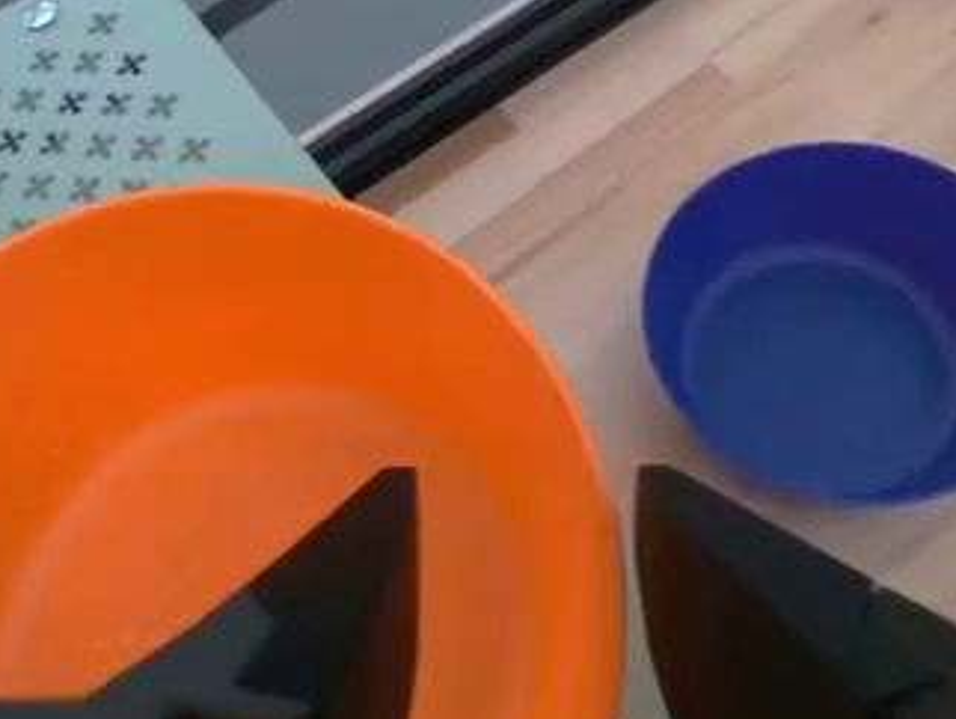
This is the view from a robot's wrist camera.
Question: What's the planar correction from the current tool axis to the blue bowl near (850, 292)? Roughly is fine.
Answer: 130 millimeters right, then 40 millimeters down

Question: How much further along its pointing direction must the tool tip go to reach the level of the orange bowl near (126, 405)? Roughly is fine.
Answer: ~55 millimeters

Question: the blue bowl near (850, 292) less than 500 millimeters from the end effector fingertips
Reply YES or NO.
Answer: YES

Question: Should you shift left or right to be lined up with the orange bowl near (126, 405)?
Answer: left

